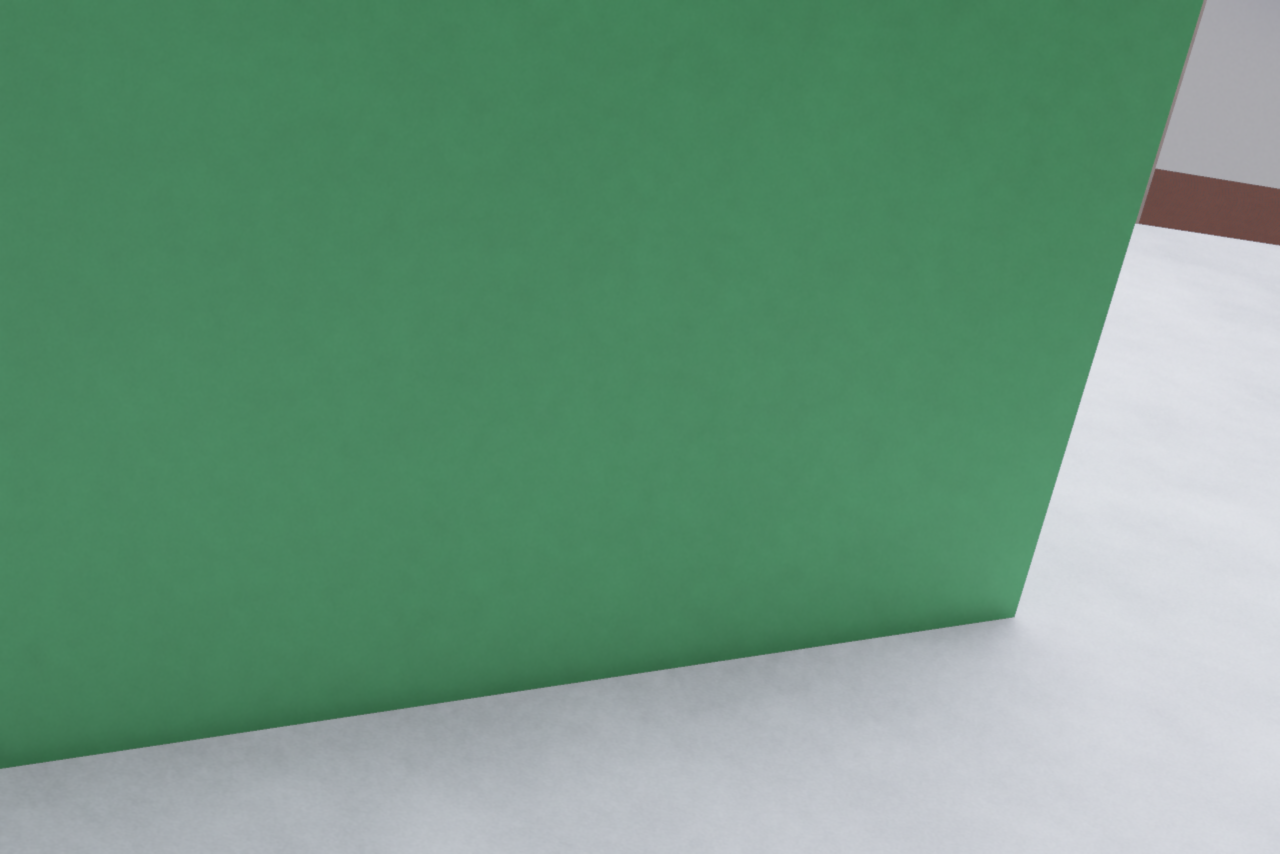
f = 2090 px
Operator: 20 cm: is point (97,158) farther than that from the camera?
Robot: yes
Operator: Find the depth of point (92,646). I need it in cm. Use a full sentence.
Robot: In this image, the depth of point (92,646) is roughly 38.1 cm.
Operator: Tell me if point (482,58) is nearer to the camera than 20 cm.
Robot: no
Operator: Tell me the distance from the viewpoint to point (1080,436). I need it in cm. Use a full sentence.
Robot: Point (1080,436) sits 70.9 cm from the camera.
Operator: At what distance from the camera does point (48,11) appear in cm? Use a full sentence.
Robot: Point (48,11) is at a depth of 32.9 cm.
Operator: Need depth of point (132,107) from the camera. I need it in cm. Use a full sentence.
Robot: The distance from the camera to point (132,107) comes out to 34.3 cm.
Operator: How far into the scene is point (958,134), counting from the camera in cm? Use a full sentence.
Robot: Looking through the camera, point (958,134) is about 46.2 cm away.
